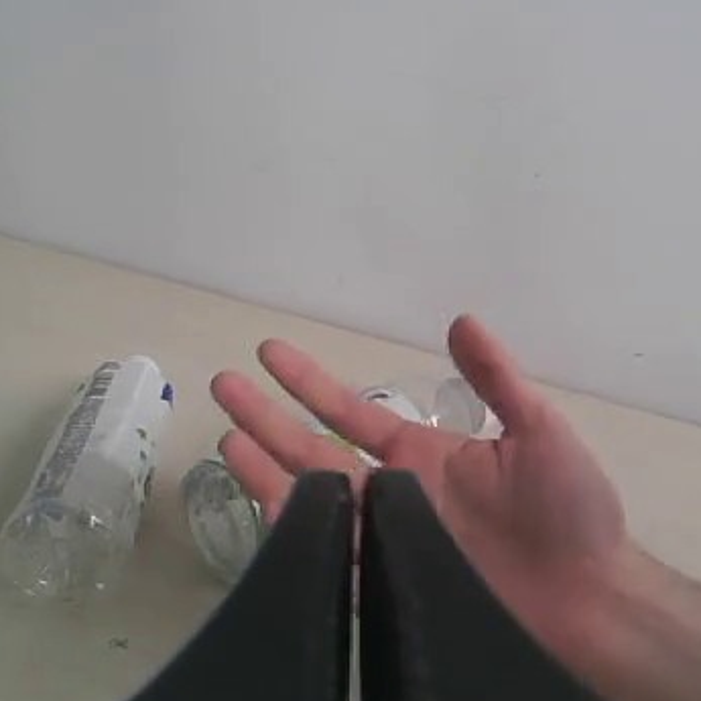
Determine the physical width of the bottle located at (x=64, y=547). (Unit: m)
0.061 metres

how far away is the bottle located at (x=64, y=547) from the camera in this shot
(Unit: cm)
50.9 centimetres

